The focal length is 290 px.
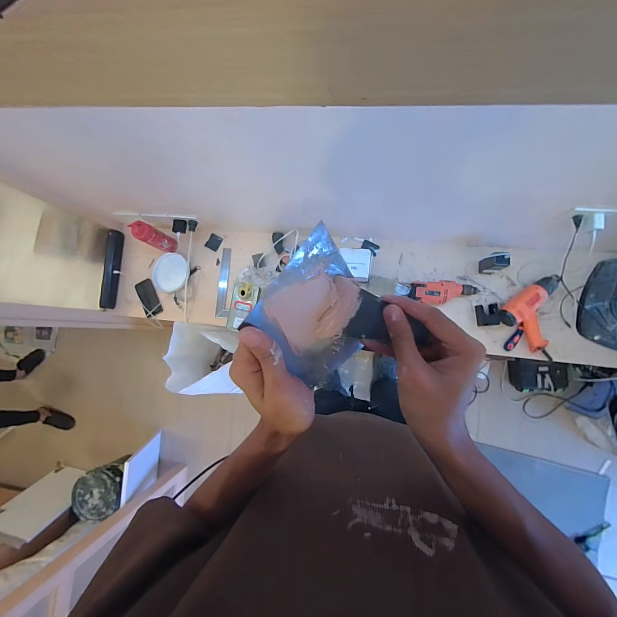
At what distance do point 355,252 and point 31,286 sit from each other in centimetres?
137.9

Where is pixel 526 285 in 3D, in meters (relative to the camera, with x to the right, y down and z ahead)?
(0.821, -0.086, 1.103)

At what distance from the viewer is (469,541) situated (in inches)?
9.81

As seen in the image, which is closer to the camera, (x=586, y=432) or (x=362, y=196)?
(x=362, y=196)

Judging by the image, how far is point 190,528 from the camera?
0.306 meters

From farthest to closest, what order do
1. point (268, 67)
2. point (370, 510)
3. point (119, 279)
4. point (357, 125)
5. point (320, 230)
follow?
1. point (119, 279)
2. point (357, 125)
3. point (370, 510)
4. point (320, 230)
5. point (268, 67)

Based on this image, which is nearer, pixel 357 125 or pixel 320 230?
pixel 320 230

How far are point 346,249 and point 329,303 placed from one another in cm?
89.6

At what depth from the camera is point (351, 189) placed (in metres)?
1.130

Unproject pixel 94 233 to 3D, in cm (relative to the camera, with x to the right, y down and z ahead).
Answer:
(-93.1, -32.5, 127.7)

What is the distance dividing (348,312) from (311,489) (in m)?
0.220

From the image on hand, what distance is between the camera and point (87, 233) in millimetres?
1262

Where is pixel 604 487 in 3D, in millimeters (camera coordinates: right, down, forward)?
(1727, 1041, 1712)

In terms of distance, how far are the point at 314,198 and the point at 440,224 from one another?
1.613ft

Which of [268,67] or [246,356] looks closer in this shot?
[268,67]

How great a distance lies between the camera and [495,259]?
1.021m

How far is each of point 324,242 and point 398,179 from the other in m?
1.013

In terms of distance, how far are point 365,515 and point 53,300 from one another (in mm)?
1522

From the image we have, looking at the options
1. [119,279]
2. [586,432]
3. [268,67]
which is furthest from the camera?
[586,432]

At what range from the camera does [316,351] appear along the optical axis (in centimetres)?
27.2

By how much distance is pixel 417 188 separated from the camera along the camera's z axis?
3.549 feet

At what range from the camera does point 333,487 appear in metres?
0.337

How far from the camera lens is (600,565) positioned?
66.78 inches
